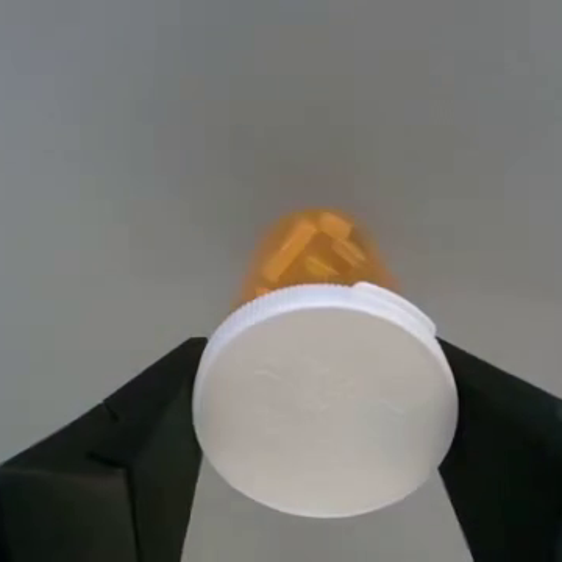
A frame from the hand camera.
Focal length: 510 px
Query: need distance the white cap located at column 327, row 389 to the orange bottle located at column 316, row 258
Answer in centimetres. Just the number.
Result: 7.5
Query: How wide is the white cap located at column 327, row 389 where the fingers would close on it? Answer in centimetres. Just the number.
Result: 4.2
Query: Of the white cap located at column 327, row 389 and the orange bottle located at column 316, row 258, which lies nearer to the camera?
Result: white cap
